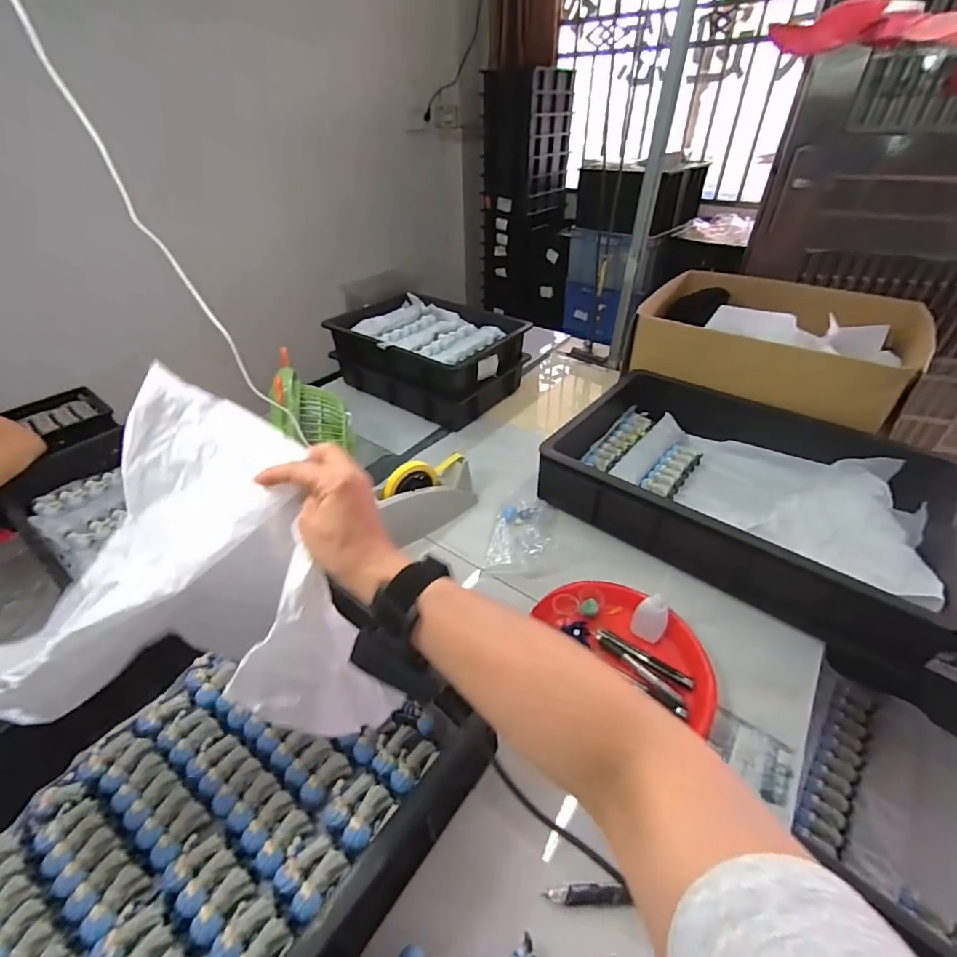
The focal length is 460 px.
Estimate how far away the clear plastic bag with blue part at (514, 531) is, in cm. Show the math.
Endpoints: (521, 499), (520, 573)
Actual span ≈ 13.0 cm
Span in the image = √((521 − 520)² + (573 − 499)²) = 74 px
Depth = focal length × actual span / span in the image = 460 × 13.0 / 74 = 80.8 cm
